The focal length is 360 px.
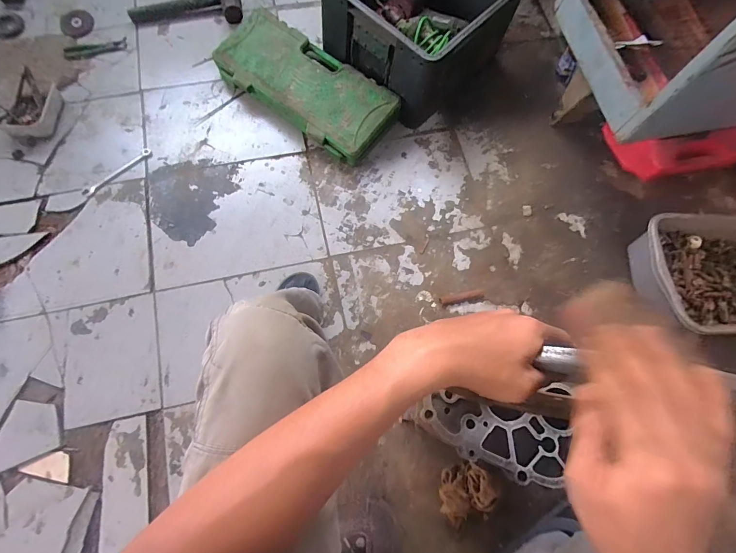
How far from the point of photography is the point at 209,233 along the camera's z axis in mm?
845

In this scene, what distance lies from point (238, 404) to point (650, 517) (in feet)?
0.887

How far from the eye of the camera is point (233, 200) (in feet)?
2.894

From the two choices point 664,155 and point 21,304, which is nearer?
point 21,304

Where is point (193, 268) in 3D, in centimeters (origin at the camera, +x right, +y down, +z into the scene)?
(-40.3, -1.8, 81.1)

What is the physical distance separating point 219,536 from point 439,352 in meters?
0.179

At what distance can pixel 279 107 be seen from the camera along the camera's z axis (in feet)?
2.977

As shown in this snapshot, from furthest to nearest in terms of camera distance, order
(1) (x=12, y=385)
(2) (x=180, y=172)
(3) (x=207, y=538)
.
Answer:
(2) (x=180, y=172), (1) (x=12, y=385), (3) (x=207, y=538)

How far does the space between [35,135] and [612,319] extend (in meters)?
1.199

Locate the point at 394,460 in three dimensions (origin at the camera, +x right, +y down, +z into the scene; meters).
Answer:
(0.050, 0.371, 0.729)

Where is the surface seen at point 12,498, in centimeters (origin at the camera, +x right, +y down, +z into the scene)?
(-65.1, 40.5, 62.7)

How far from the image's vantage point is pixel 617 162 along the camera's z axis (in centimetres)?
98.4

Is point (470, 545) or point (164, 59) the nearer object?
point (470, 545)

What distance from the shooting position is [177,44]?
993 mm

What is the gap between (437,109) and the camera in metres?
0.973

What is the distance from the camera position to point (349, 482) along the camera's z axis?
0.711 metres

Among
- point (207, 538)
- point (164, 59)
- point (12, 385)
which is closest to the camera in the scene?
point (207, 538)

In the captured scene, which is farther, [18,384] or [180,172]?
[180,172]

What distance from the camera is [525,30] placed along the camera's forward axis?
1105 millimetres

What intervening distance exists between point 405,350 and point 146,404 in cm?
69.6

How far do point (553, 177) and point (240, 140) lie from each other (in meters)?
0.820

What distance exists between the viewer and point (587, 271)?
0.893 metres

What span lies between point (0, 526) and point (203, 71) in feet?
3.496
